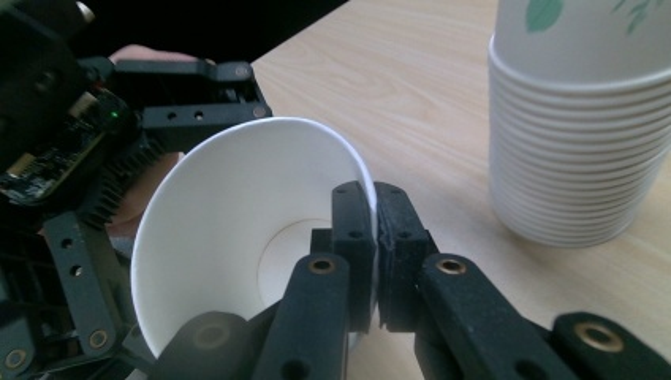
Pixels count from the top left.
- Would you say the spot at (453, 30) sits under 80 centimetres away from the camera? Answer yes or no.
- Yes.
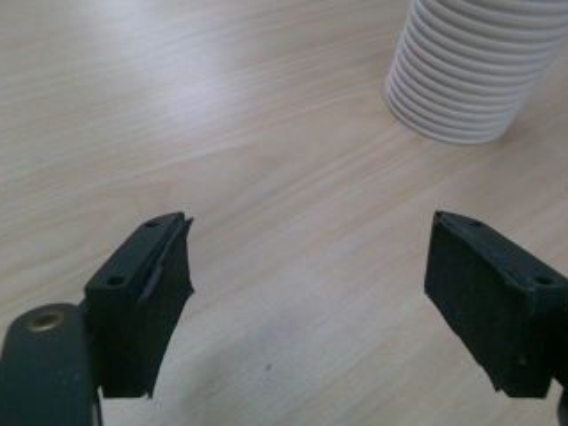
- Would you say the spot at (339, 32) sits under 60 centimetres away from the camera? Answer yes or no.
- Yes.
